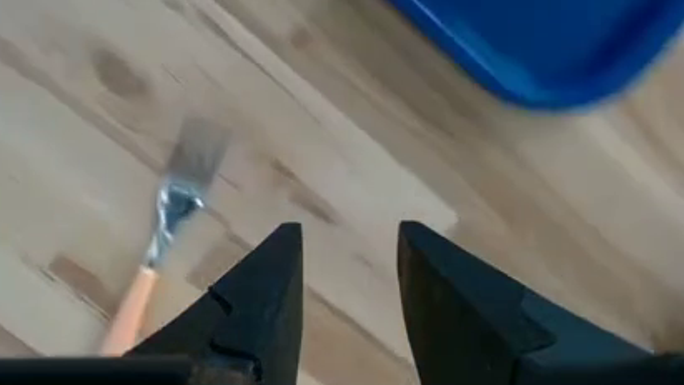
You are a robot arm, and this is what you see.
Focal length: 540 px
(1) lateral delta fingertips to the fork at x=162, y=242
Options: right: 9.3 cm | left: 9.3 cm
Solution: left: 9.3 cm
(2) Let me know the depth of the fork at x=162, y=242.
Options: 74.2 cm | 47.9 cm | 31.0 cm
Solution: 31.0 cm
